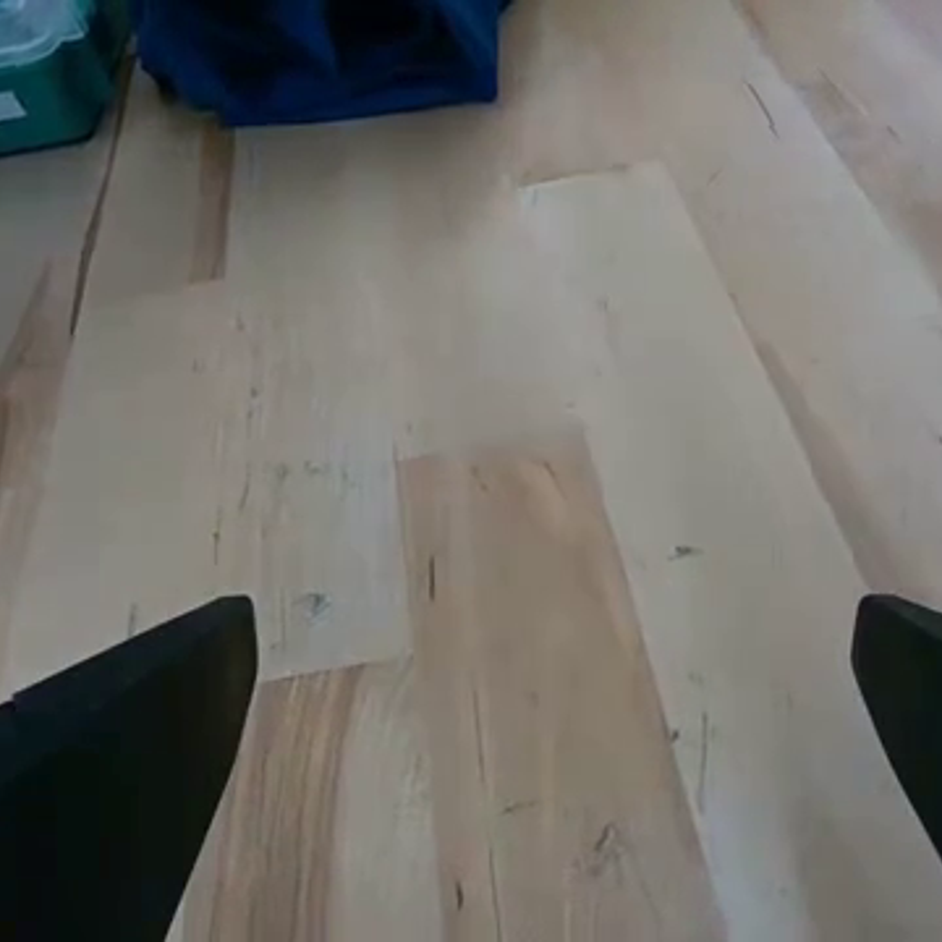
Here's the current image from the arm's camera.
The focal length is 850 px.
What is the current distance between the fingertips and the cloth at (262, 61)?
Answer:
9.7 inches away.
